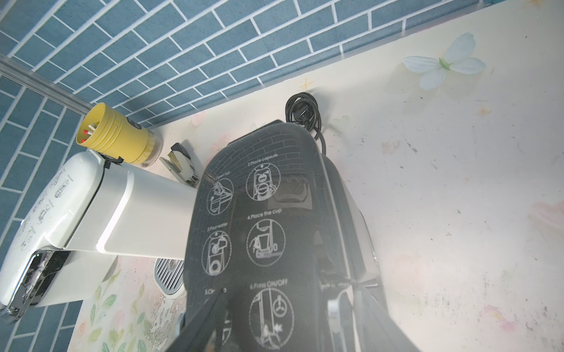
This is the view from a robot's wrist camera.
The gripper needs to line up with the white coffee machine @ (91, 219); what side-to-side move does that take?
23.2cm left
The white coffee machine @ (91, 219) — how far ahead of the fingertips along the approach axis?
12.8cm
